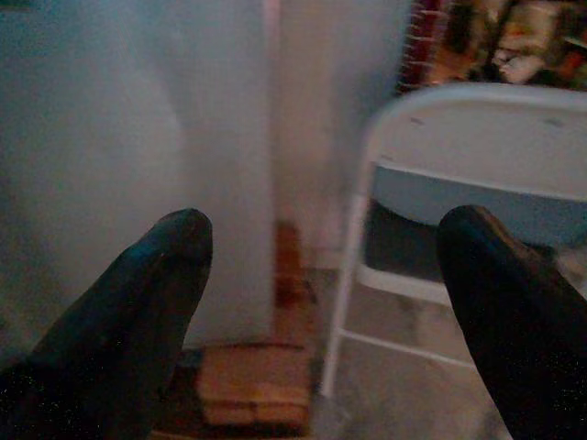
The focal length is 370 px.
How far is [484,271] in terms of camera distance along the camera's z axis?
3.14 inches

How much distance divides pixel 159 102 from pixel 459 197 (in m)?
0.434

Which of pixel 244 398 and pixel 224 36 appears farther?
pixel 244 398

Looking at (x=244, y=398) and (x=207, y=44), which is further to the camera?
(x=244, y=398)

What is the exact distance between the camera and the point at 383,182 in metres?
0.581

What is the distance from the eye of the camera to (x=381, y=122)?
1.569ft

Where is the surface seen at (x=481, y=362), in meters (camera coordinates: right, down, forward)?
(0.042, 0.033, 0.083)

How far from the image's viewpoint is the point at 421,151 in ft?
1.622

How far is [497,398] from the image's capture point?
0.076m

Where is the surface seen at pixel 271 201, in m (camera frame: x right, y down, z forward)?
(-0.033, -0.022, 0.550)

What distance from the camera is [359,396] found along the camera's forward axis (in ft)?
2.845

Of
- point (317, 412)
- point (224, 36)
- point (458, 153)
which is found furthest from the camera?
point (317, 412)

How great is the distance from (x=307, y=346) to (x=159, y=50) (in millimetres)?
606

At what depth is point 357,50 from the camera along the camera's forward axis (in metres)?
0.870

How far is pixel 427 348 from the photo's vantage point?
969 millimetres

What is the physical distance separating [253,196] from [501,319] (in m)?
0.475

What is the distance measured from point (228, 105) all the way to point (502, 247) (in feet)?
1.382

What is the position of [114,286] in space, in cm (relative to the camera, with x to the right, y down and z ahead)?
(-3.2, 1.2, 6.5)

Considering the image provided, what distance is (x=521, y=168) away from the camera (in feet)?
1.556

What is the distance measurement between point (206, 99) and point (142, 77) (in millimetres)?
74

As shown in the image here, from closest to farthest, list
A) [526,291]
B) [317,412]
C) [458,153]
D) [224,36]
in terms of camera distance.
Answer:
[526,291]
[224,36]
[458,153]
[317,412]
